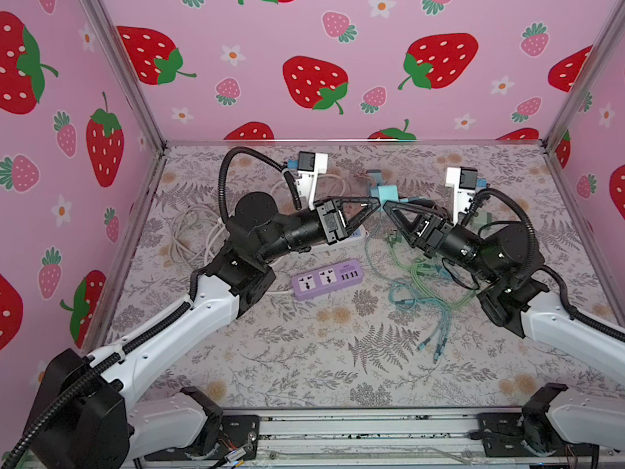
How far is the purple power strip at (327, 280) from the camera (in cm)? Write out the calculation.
Actual size ≈ 16.6 cm
Edges: (292, 290), (362, 270)
Apparent size = √((362 - 292)² + (290 - 270)²) = 73 px
Focal length ≈ 410 px
Distance from the camera = focal length · actual size / apparent size = 410 · 16.6 / 73 = 93.2 cm
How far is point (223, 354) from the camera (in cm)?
85.8
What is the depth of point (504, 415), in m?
0.776
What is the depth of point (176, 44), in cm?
103.3
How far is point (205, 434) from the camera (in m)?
0.652
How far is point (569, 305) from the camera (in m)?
0.561
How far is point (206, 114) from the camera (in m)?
1.198
